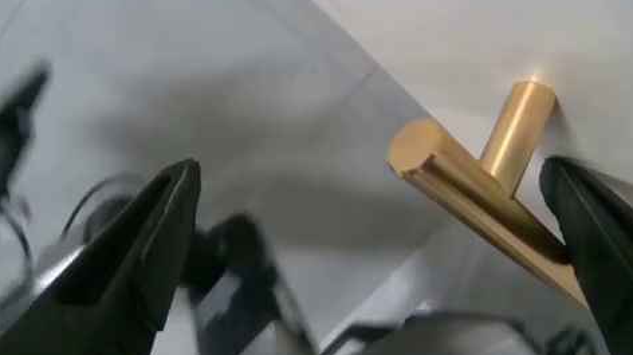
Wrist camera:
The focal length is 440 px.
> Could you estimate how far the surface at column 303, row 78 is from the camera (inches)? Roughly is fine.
24
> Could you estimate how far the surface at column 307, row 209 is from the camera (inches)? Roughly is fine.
30
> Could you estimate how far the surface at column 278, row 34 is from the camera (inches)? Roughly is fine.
22
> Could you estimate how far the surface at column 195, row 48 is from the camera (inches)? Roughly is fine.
22
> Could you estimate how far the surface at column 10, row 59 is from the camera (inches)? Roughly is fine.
21
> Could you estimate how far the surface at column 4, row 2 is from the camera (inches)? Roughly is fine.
20
